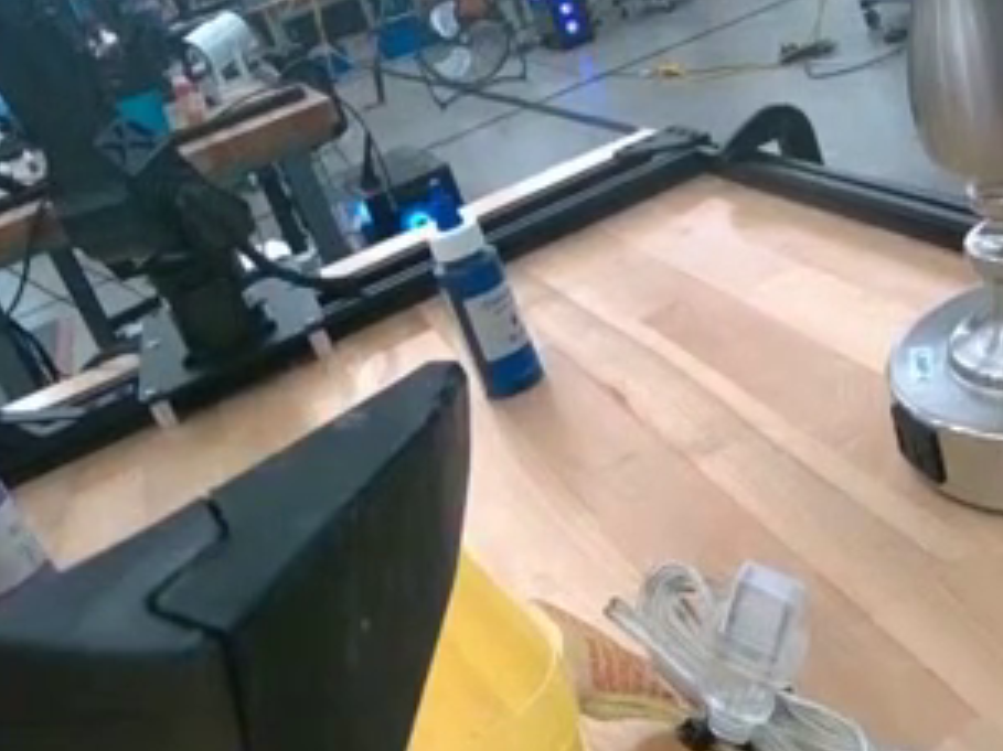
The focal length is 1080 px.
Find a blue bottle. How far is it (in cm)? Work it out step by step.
Pixel: (465, 256)
Endpoints: (453, 229), (518, 392)
Span in the image = sqrt((518 - 453)^2 + (392 - 229)^2) = 175 px
Physical span: about 9.5 cm
Depth = focal length * physical span / span in the image = 1080 * 9.5 / 175 = 58.6 cm
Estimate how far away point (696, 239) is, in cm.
72.0
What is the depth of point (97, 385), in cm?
74.3
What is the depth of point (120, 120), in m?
0.653
